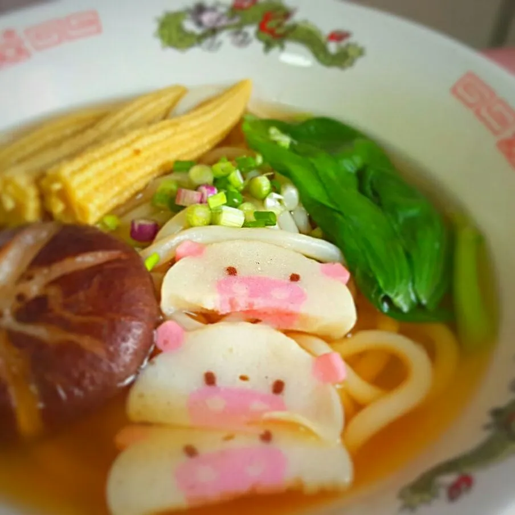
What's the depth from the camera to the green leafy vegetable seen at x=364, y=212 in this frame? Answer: 20.2 centimetres.
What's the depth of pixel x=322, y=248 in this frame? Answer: 19.8 centimetres.
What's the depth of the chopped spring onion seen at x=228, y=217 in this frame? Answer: 19.7 centimetres.
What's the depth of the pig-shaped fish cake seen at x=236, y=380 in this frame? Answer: 17.5 centimetres.
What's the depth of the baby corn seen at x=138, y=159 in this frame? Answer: 20.3 centimetres.
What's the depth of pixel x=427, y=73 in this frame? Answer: 21.9 centimetres.
